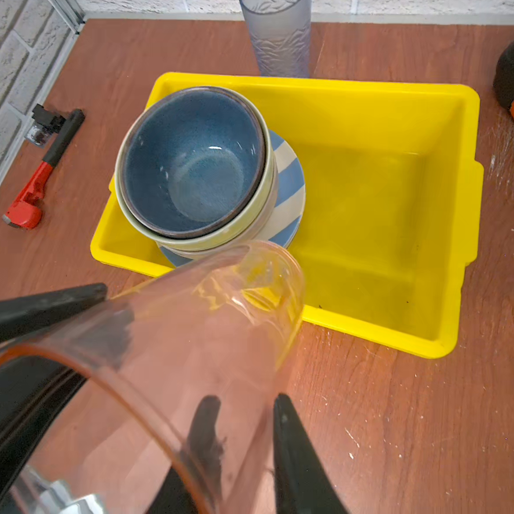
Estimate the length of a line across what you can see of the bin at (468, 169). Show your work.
Physical size ≈ 25.0 cm
Opposite edges: (306, 321), (316, 79)
Apparent size = sqrt((316 - 306)^2 + (321 - 79)^2) = 242 px
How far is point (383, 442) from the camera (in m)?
0.302
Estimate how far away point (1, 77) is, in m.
0.597
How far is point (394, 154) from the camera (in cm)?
38.5
